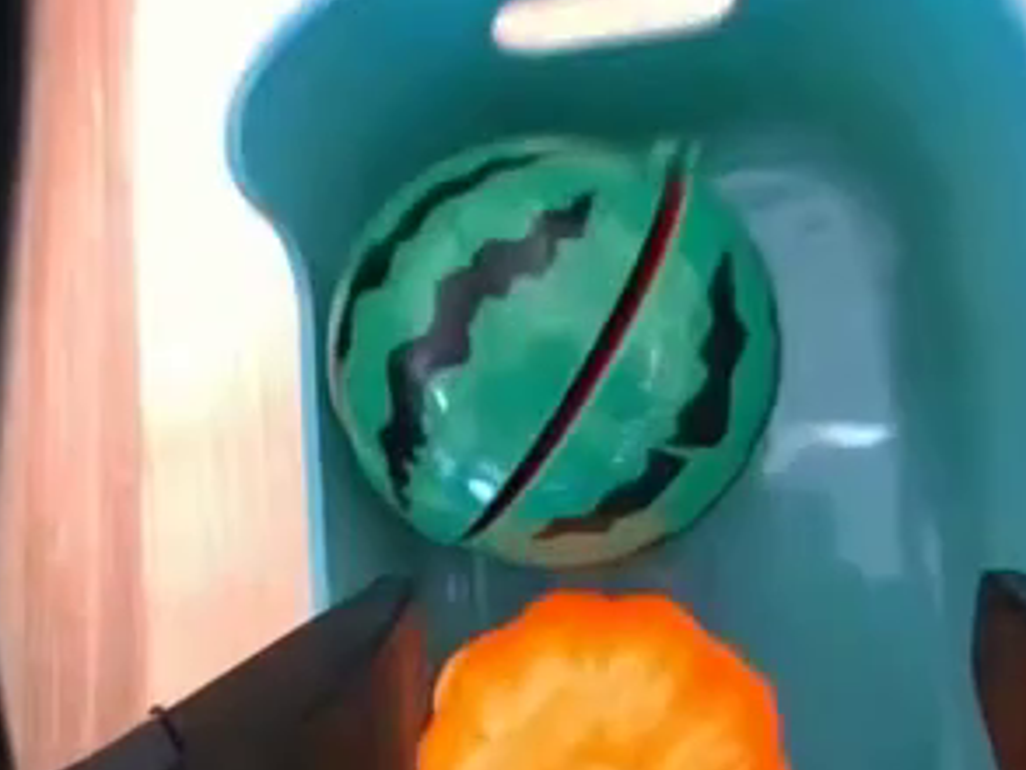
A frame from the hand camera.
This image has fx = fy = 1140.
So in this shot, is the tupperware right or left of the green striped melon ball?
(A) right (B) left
(A) right
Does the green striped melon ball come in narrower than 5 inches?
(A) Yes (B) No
(A) Yes
